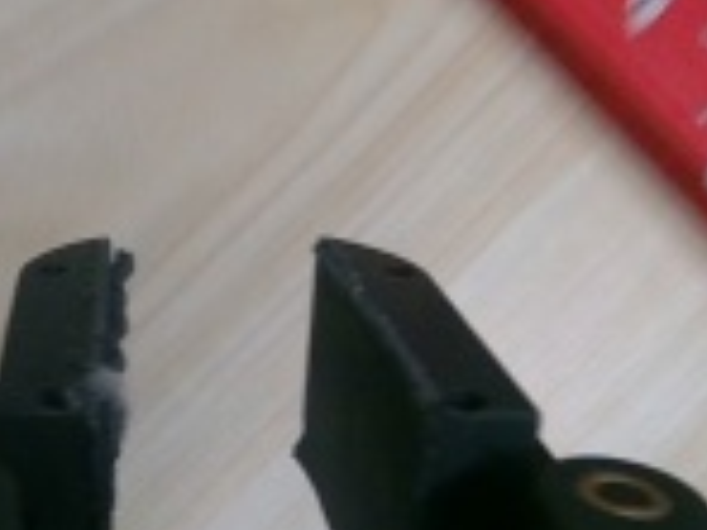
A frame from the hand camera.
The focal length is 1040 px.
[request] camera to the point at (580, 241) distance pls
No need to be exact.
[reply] 21 cm
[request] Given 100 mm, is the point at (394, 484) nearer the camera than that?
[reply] yes
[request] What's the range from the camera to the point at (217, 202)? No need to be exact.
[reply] 18 cm
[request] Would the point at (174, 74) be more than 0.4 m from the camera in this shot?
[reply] no
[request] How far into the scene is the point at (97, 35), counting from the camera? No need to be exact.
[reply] 18 cm
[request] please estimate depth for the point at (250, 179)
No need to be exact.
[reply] 19 cm
